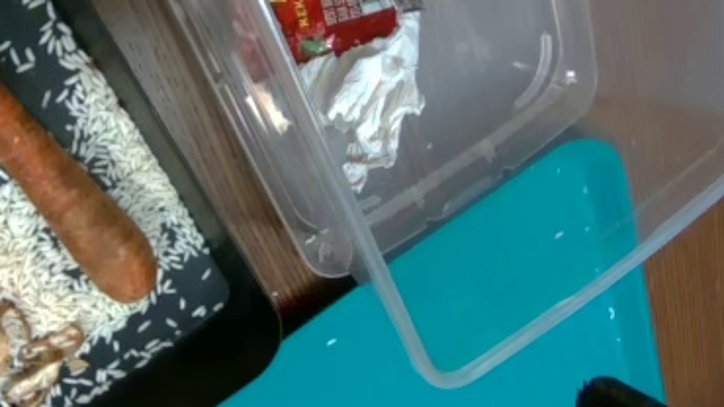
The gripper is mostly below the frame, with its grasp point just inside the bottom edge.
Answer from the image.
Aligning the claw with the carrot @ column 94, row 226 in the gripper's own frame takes 6.8 centimetres left and 5.2 centimetres down.
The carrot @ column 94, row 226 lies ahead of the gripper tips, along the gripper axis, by 14.0 centimetres.
